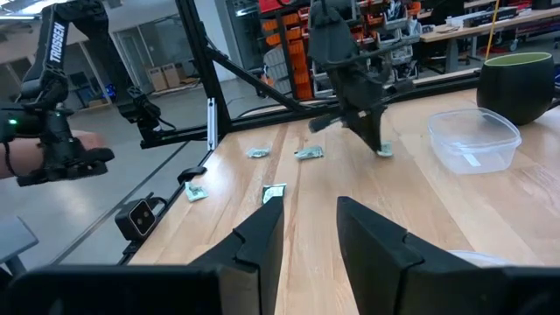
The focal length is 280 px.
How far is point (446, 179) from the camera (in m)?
0.384
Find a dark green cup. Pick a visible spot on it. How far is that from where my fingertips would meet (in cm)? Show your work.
Where the fingertips would meet: pixel (308, 206), depth: about 10.9 cm
Dark green cup: pixel (516, 92), depth: about 43.7 cm
Ahead = object depth - fingertip depth = 43.7 - 10.9 = 32.8 cm
Right of the fingertips: about 35.9 cm
Down from the fingertips: about -12.2 cm
Total distance = sqrt(ahead^2 + right^2 + down^2) = sqrt(32.8^2 + 35.9^2 + (-12.2)^2) = 50.1 cm
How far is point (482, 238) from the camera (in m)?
0.286
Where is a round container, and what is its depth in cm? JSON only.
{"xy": [475, 136], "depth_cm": 46.5}
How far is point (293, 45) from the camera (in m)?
2.301
